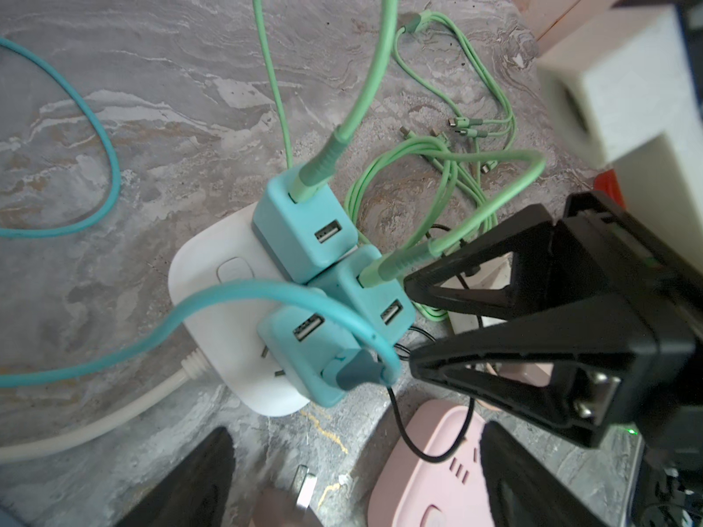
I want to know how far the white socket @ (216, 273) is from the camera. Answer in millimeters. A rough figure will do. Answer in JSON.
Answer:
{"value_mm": 145}
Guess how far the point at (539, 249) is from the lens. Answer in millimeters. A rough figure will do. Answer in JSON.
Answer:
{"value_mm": 150}
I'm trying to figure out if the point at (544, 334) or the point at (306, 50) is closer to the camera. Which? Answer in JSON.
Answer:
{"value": "point at (544, 334)"}
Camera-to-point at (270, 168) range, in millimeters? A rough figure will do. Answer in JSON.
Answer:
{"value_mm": 201}
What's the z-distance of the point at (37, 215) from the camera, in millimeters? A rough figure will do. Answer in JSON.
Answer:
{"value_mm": 145}
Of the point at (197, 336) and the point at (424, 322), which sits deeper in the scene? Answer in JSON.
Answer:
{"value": "point at (424, 322)"}
